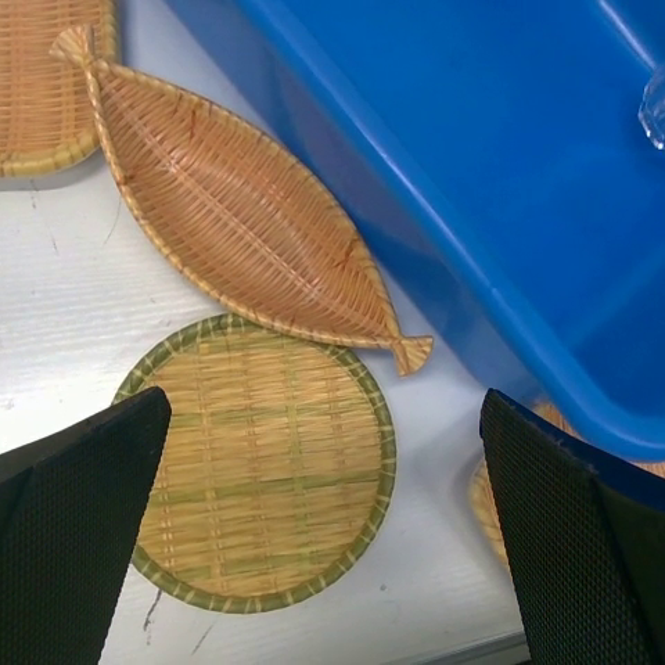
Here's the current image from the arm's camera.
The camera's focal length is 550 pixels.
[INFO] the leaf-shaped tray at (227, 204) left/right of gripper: left
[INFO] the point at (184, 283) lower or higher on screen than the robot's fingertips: higher
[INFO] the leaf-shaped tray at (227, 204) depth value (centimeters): 37
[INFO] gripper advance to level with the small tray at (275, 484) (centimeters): 6
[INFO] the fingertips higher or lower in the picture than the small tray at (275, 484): higher
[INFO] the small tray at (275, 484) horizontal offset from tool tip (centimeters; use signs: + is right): -4
